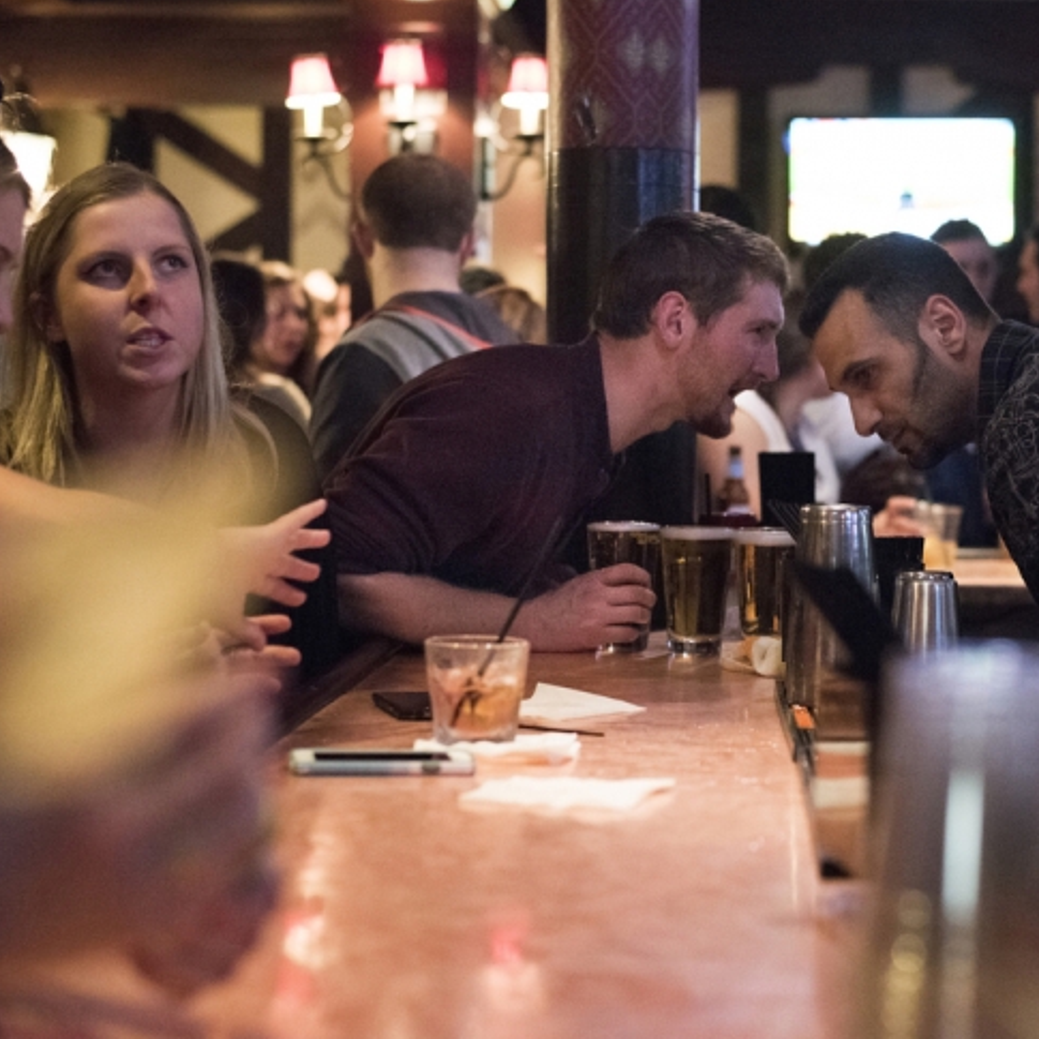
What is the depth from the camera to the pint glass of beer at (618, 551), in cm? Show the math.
Opposite edges: (623, 520), (628, 652)
Actual size parallel to the image plane ≈ 18.4 cm
Size in pixels = √((628 - 623)² + (652 - 520)²) = 132 px
Focal length ≈ 1820 px
Depth = focal length · actual size / size in pixels = 1820 · 18.4 / 132 = 253.7 cm
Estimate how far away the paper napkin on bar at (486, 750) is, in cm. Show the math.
Opposite edges: (414, 749), (579, 749)
Actual size parallel to the image plane ≈ 14.4 cm
Size in pixels = 579 - 414 = 165 px
Depth = focal length · actual size / size in pixels = 1820 · 14.4 / 165 = 158.8 cm
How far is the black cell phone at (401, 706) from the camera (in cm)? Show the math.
Opposite edges: (374, 704), (431, 704)
Actual size parallel to the image plane ≈ 5.8 cm
Size in pixels = 431 - 374 = 57 px
Depth = focal length · actual size / size in pixels = 1820 · 5.8 / 57 = 185.2 cm
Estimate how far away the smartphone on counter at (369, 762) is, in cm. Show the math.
Opposite edges: (287, 760), (474, 762)
Actual size parallel to the image plane ≈ 15.5 cm
Size in pixels = √((474 - 287)² + (762 - 760)²) = 187 px
Depth = focal length · actual size / size in pixels = 1820 · 15.5 / 187 = 150.9 cm
